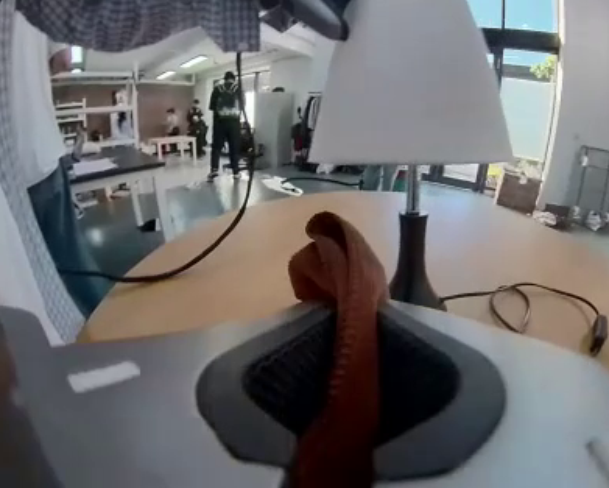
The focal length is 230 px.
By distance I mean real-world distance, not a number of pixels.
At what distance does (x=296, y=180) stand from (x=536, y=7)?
468.3cm

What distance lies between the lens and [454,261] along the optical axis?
380mm

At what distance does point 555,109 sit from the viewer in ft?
5.410

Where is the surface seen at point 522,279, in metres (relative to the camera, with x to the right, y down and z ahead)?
(0.362, 0.085, 0.302)

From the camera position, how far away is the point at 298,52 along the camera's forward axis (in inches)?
140.02

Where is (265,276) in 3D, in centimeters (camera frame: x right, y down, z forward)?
(-6.1, 5.1, 38.2)

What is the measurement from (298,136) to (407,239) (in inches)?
182.22

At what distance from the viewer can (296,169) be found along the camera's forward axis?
438.8 centimetres

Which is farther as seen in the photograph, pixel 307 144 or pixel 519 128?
pixel 307 144

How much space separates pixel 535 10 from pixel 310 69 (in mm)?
4124

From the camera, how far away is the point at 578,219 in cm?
175.1

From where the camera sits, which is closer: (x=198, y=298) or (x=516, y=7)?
(x=198, y=298)

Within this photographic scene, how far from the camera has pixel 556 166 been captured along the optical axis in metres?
1.871

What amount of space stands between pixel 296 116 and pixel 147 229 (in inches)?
158.92

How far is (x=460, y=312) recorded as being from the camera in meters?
0.277

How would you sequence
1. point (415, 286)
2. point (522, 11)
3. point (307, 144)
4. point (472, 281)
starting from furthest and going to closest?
1. point (307, 144)
2. point (522, 11)
3. point (472, 281)
4. point (415, 286)

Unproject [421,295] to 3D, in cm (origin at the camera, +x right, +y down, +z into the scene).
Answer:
(12.9, 6.4, 24.9)

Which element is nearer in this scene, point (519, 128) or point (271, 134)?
point (519, 128)

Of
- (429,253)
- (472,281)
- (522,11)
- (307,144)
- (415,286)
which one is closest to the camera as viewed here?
(415,286)

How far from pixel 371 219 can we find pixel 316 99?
13.075 ft

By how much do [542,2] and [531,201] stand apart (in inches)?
122.08

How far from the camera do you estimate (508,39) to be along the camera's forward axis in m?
1.668

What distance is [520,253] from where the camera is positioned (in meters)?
0.367
